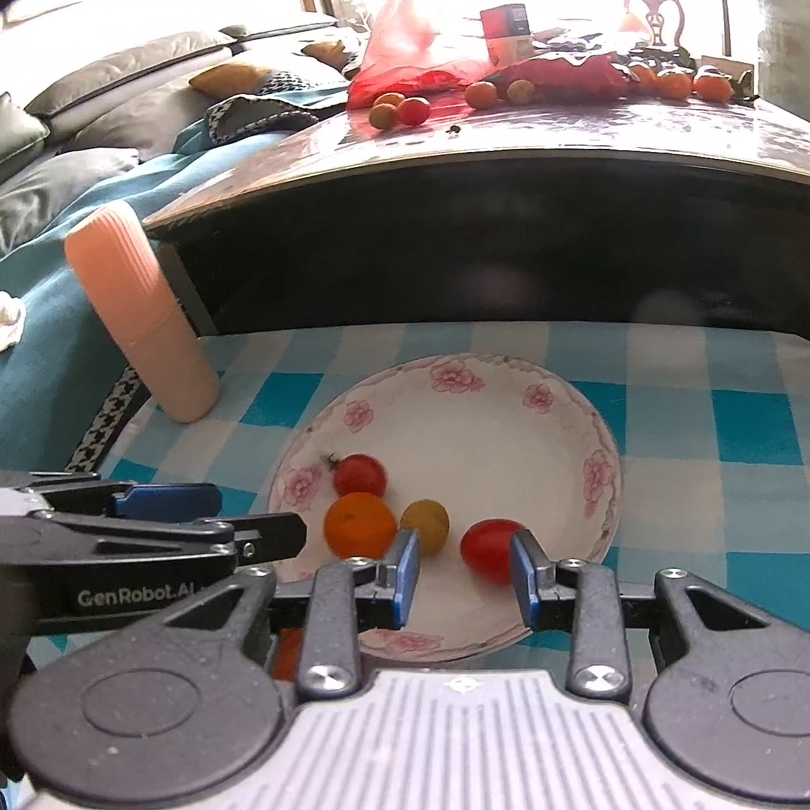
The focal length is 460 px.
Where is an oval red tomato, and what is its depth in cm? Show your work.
Location: (489, 549)
Edges: (481, 576), (496, 518)
Apparent size = √((496 - 481)² + (576 - 518)²) = 60 px
Actual size ≈ 2.8 cm
Depth = focal length · actual size / apparent size = 460 · 2.8 / 60 = 21.5 cm
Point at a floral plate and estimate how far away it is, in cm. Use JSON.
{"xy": [597, 474], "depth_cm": 21.9}
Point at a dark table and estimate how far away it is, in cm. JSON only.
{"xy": [584, 143], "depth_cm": 21.5}
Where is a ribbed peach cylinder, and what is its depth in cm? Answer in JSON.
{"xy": [149, 317], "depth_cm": 26.8}
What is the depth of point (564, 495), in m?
0.231
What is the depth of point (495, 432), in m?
0.268
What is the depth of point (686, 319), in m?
0.292
